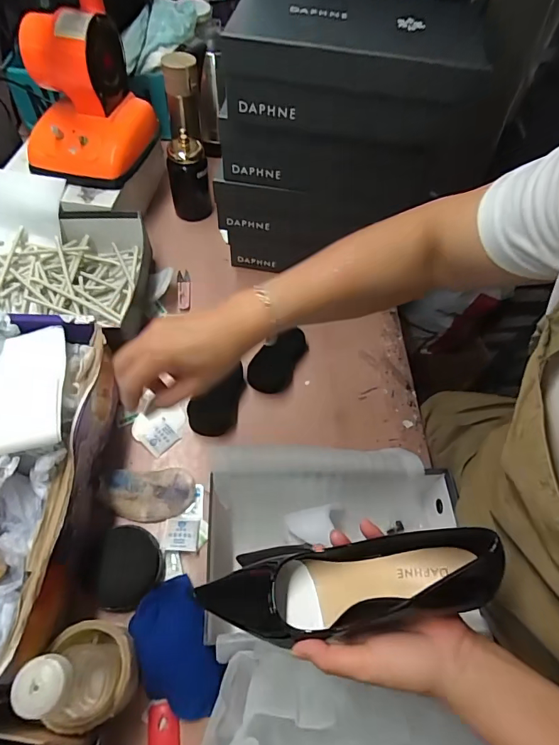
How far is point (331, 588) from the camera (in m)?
0.319
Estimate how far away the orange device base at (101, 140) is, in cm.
77.8
